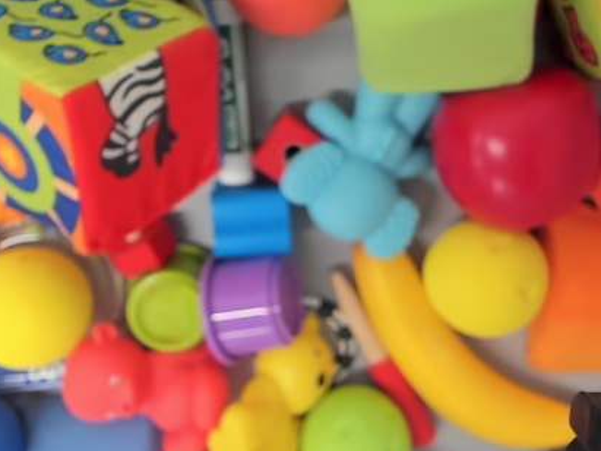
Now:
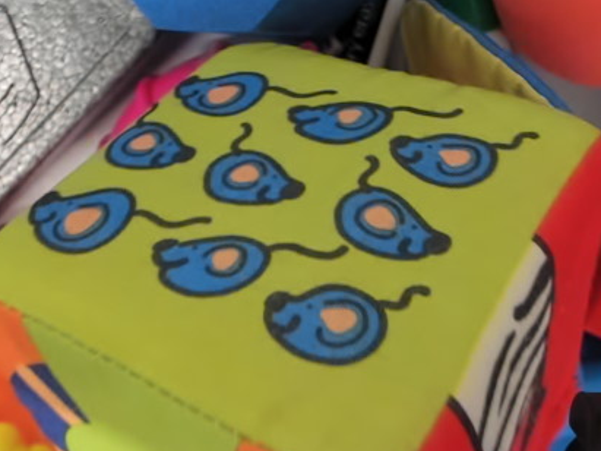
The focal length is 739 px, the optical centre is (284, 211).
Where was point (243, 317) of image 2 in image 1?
[36, 48]
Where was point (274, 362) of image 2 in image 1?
[41, 60]
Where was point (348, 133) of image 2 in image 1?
[106, 4]
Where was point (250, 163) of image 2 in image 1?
[61, 6]
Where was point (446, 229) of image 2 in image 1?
[124, 39]
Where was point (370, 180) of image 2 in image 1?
[104, 20]
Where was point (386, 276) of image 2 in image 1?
[94, 47]
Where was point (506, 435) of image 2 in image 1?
[132, 120]
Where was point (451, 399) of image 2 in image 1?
[96, 80]
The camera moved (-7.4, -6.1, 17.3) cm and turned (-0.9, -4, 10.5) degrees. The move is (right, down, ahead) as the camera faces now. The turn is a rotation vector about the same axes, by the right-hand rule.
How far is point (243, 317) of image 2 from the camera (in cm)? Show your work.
Same point in image 1: (36, 48)
Lens distortion: small
Corrected for the turn = (36, 48) rotated by (0.9, 4, -10.5) degrees = (65, 82)
Disparity in y = 82 - 317 = -235 px
Pixels from centre = 82 - 211 = -129 px
Depth = (focal length · move down - pixels from centre · move ahead) / disparity = (739 · (-6.1) - (-129) · 17.3) / (-235) = (-4507.9 - (-2231.7)) / (-235) = -2276.2 / (-235) = 9.7 cm
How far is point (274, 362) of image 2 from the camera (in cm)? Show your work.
Same point in image 1: (41, 60)
Lens distortion: small
Corrected for the turn = (41, 60) rotated by (0.9, 4, -10.5) degrees = (72, 93)
Disparity in y = 93 - 362 = -269 px
Pixels from centre = 93 - 211 = -118 px
Depth = (focal length · move down - pixels from centre · move ahead) / disparity = (739 · (-6.1) - (-118) · 17.3) / (-269) = (-4507.9 - (-2041.4)) / (-269) = -2466.5 / (-269) = 9.2 cm
